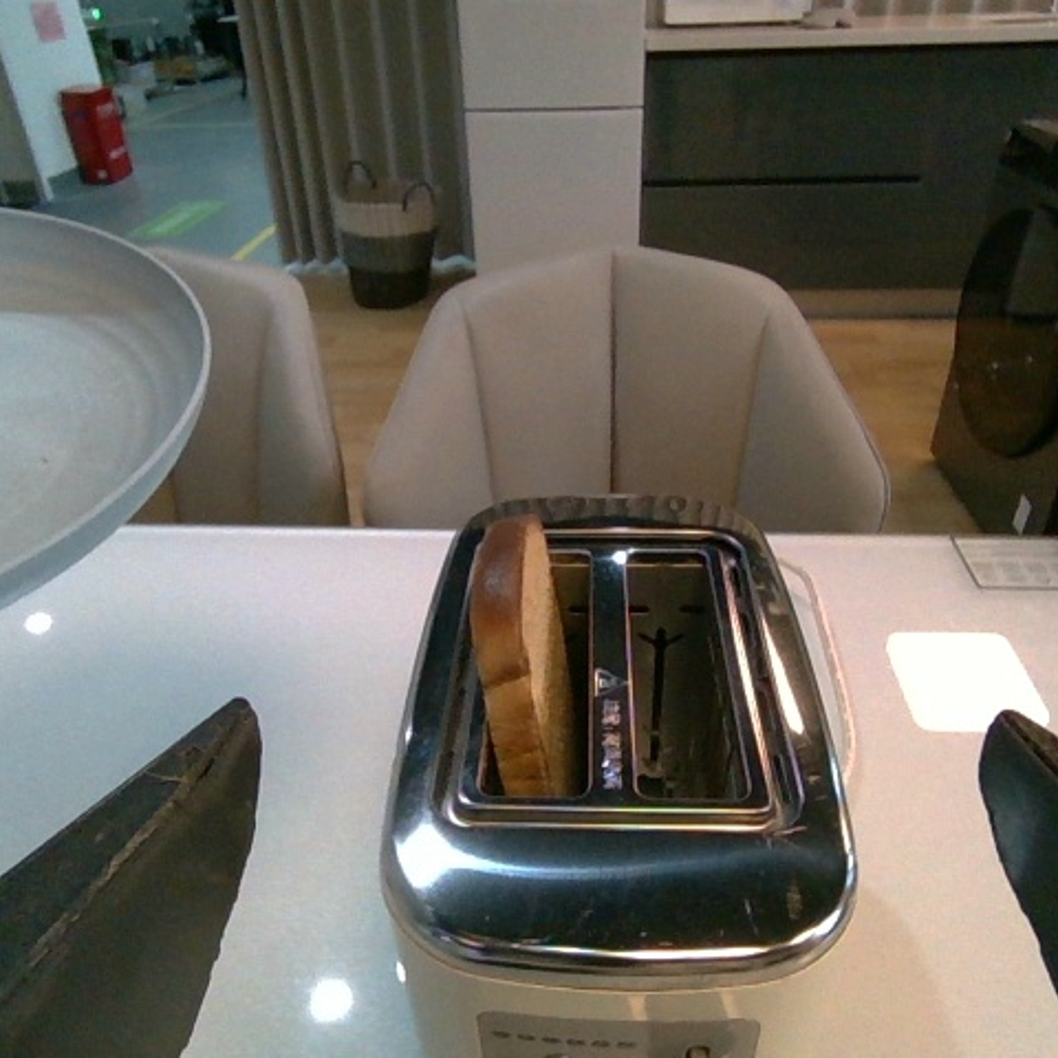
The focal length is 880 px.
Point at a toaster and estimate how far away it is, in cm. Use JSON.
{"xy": [616, 836], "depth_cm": 27.8}
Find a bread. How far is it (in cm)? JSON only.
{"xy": [514, 660], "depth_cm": 31.0}
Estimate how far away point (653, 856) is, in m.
0.272
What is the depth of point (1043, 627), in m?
0.670
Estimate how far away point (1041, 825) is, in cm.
8.9
